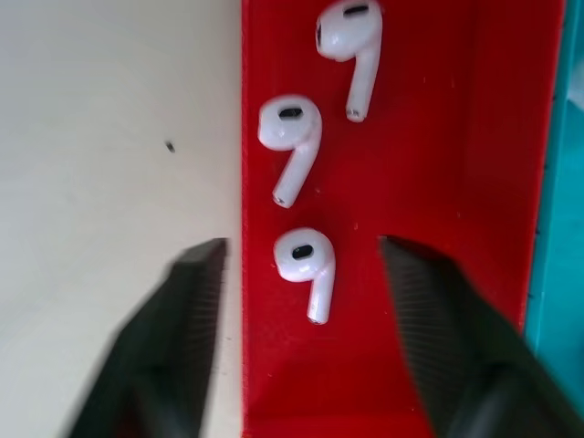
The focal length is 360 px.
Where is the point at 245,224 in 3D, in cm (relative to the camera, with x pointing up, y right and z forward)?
(-0.3, -1.5, 12.9)

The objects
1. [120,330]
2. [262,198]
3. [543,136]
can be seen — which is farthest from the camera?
[262,198]

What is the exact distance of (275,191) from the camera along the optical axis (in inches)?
4.80

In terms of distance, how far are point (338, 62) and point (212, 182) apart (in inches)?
2.35

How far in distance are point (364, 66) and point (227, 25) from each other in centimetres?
4.9

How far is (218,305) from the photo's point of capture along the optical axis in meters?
0.09

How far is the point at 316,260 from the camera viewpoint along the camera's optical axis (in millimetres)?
118

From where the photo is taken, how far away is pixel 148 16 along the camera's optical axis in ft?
0.40

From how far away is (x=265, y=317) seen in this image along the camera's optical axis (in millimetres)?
133

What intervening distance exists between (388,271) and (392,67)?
0.07 m

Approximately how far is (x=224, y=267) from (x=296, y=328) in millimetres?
45

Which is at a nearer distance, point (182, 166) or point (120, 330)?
point (120, 330)

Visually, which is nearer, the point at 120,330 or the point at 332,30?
the point at 120,330

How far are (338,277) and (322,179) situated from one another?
0.04m

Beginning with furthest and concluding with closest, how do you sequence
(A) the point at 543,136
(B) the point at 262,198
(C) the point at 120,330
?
(B) the point at 262,198 > (A) the point at 543,136 > (C) the point at 120,330

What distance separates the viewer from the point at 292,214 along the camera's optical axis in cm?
12.7

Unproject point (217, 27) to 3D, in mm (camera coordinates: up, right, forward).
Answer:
(64, -24, 122)

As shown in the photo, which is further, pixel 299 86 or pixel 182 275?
pixel 299 86

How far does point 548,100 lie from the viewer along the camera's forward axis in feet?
0.30

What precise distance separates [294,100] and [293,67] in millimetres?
15

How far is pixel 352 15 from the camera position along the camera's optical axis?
0.10 meters

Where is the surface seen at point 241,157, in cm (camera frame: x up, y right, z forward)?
(2.1, -1.7, 12.8)

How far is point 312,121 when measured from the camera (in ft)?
0.36
